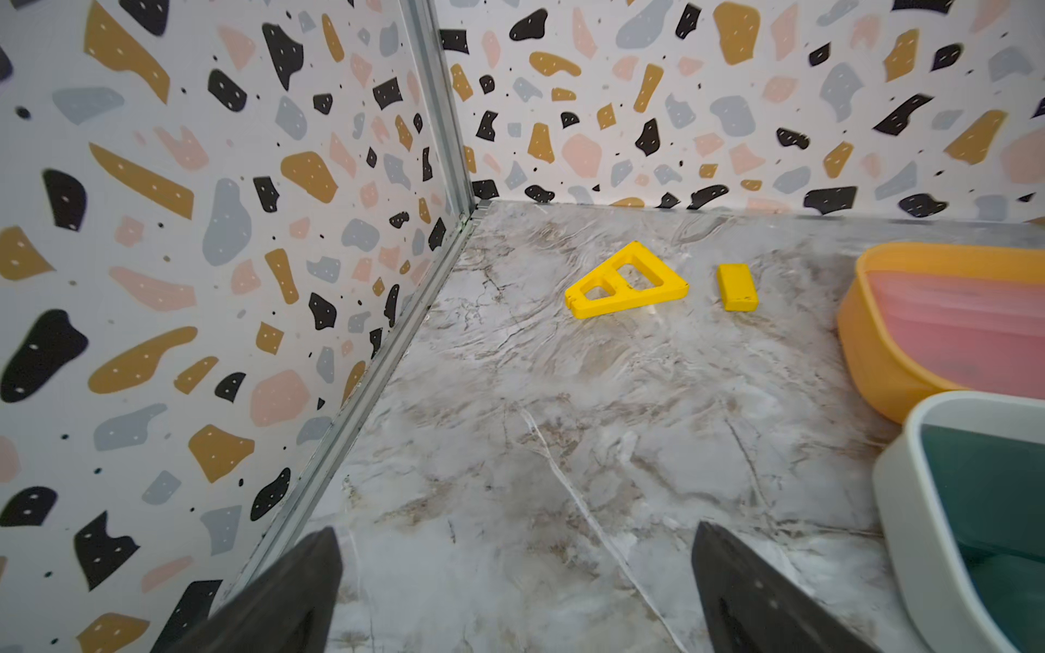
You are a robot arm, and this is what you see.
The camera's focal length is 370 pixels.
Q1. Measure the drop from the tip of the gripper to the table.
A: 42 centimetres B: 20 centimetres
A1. B: 20 centimetres

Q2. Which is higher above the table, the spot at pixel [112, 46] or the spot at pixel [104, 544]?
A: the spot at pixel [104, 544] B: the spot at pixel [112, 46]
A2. B: the spot at pixel [112, 46]

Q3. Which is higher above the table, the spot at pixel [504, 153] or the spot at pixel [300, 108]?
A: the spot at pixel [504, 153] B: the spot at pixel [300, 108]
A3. B: the spot at pixel [300, 108]

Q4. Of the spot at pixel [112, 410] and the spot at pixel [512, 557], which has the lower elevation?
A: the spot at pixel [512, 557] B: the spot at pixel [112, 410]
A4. A: the spot at pixel [512, 557]

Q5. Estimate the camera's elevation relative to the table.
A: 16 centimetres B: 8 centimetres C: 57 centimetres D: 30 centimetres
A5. D: 30 centimetres

